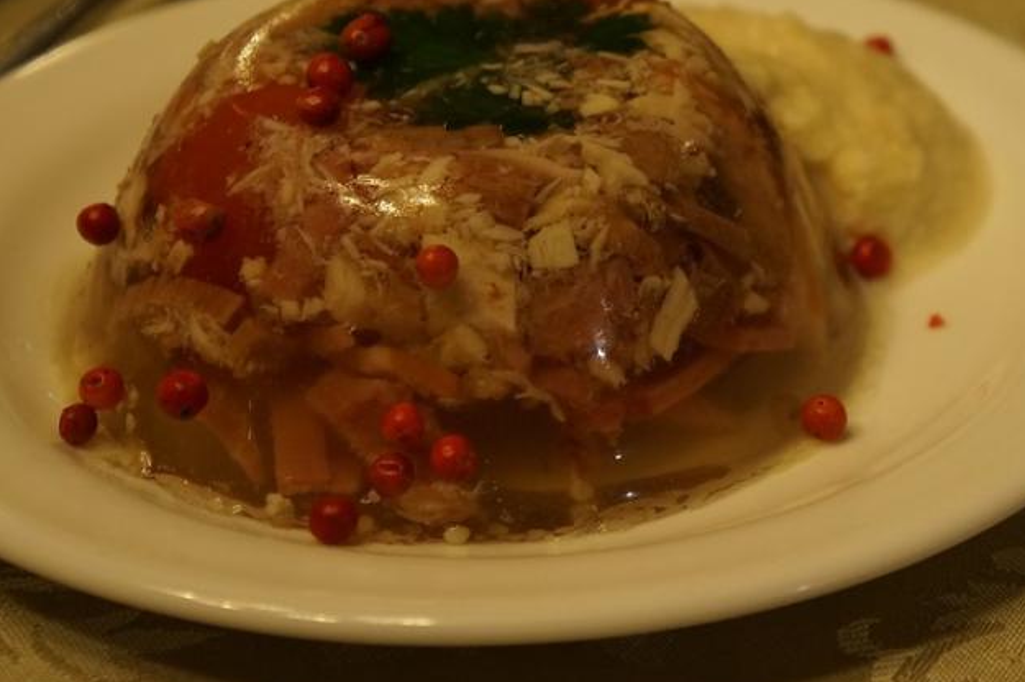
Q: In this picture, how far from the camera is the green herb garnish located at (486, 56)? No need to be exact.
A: 37cm
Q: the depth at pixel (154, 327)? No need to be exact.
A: 35cm
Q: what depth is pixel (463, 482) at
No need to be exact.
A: 34cm
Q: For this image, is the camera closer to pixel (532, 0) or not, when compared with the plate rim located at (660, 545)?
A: no
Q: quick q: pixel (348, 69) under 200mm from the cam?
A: no
